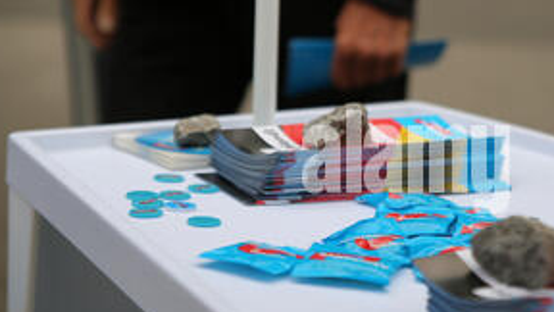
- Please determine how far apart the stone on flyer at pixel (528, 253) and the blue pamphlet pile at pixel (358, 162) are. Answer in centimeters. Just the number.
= 30.5
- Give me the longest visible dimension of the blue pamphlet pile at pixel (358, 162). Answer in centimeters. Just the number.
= 22.7
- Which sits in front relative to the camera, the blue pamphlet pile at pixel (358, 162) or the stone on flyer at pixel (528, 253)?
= stone on flyer
